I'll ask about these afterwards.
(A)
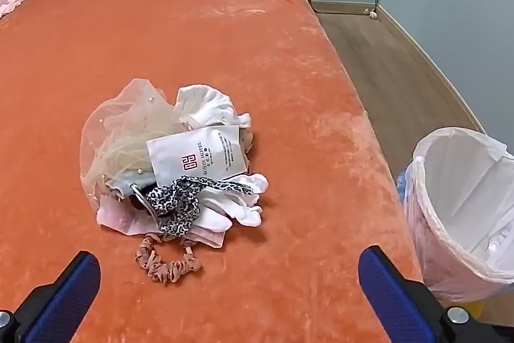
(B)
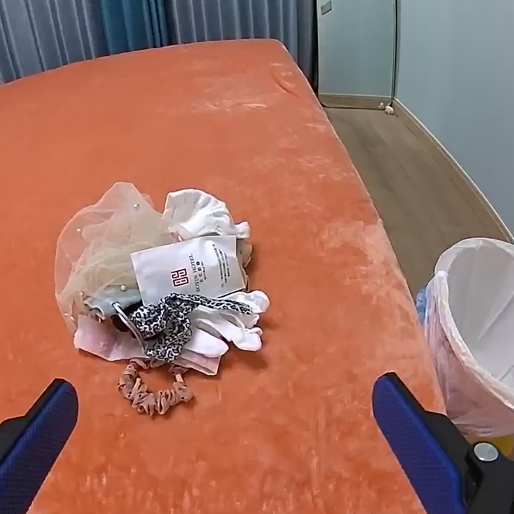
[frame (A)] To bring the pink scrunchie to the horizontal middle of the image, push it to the right.
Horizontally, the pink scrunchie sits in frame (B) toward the left.
